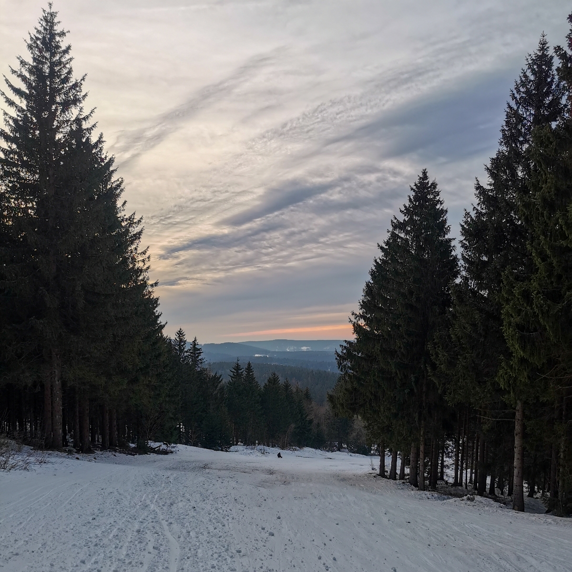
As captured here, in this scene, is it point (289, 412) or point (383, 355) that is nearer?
point (383, 355)

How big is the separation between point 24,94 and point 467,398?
70.6 ft

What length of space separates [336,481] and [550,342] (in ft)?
39.8

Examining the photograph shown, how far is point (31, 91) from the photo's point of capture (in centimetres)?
1681

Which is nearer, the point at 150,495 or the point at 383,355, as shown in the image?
the point at 150,495

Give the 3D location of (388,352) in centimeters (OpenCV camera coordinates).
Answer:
(477, 306, 1855)

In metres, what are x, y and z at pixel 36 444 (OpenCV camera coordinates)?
(-10.08, 6.39, 16.17)

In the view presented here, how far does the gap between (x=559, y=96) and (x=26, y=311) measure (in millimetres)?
20834

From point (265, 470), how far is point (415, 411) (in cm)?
1002

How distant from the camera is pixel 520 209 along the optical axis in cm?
1162

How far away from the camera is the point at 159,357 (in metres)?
29.6

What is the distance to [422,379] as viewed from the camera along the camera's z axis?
17688 mm

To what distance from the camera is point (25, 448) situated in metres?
14.8

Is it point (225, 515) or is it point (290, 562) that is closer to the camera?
point (290, 562)

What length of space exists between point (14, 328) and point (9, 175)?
241 inches

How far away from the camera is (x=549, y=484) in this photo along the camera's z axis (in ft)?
55.7

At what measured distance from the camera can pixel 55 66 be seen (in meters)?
17.3

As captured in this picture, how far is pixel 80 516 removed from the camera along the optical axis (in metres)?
7.81

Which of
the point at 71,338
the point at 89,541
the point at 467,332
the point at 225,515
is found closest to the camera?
the point at 89,541

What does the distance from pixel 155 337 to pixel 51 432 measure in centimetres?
1051

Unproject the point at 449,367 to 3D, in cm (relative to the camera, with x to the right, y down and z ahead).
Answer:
(612, 304, 1495)

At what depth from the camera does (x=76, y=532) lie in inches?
271

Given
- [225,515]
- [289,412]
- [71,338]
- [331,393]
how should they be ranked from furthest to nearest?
[289,412] > [331,393] > [71,338] > [225,515]
